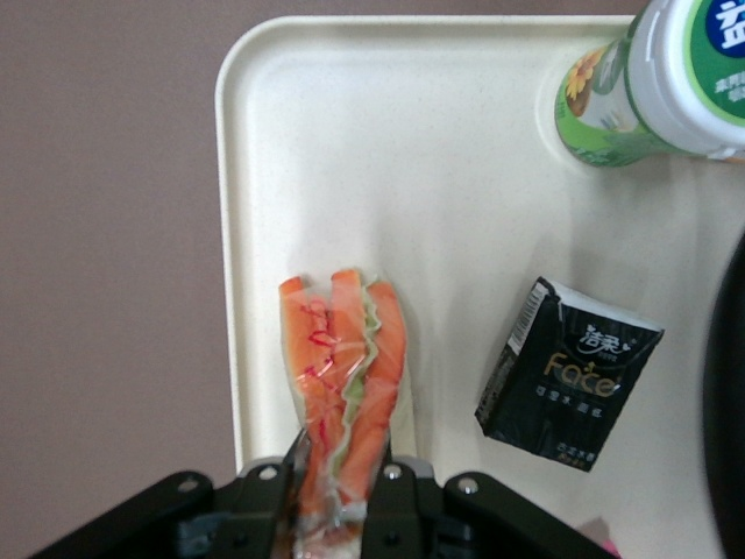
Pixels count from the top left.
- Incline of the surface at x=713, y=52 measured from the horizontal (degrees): 2 degrees
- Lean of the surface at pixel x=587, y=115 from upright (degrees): 1 degree
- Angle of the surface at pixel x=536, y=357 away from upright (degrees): 84 degrees
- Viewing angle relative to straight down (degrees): 10 degrees
